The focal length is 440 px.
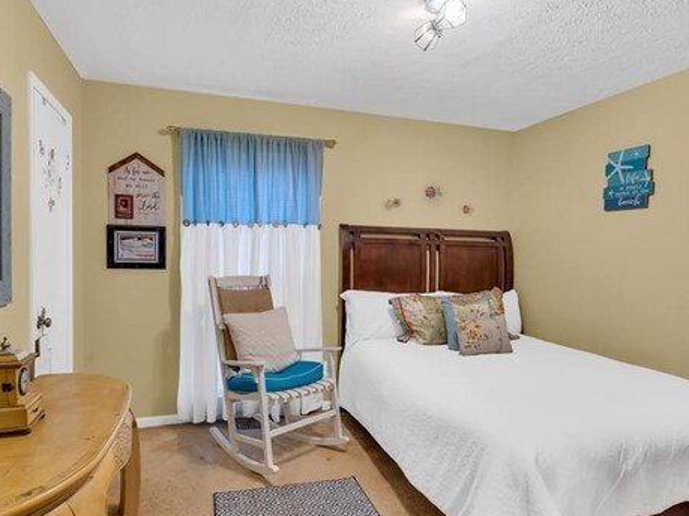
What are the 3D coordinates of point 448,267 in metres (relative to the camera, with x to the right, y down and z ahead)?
(0.90, 0.08, 3.83)

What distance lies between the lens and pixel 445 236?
3845mm

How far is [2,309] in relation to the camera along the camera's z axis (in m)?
1.70

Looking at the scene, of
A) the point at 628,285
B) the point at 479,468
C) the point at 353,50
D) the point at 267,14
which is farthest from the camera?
the point at 628,285

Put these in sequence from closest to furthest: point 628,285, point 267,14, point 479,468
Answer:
point 479,468 → point 267,14 → point 628,285

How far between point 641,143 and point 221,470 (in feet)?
11.0

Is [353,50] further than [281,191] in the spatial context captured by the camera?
No

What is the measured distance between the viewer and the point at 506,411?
1916 millimetres

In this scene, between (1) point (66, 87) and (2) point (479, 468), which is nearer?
(2) point (479, 468)

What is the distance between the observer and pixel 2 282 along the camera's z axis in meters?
1.63

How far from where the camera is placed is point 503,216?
4105 mm

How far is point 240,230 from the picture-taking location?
129 inches

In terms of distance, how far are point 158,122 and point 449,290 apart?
8.72 feet

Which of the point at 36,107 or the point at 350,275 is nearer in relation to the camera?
the point at 36,107

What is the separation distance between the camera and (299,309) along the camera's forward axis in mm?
3415

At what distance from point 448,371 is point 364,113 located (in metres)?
2.17

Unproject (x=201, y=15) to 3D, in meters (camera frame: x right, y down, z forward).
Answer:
(-0.70, -1.19, 2.10)

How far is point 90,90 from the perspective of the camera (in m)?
2.95

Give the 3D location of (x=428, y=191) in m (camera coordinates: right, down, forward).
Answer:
(0.73, -0.58, 3.80)

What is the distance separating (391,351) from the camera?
2.93 m

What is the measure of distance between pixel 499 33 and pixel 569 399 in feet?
6.03

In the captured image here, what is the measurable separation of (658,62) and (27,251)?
11.5 feet

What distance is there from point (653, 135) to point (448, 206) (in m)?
1.55
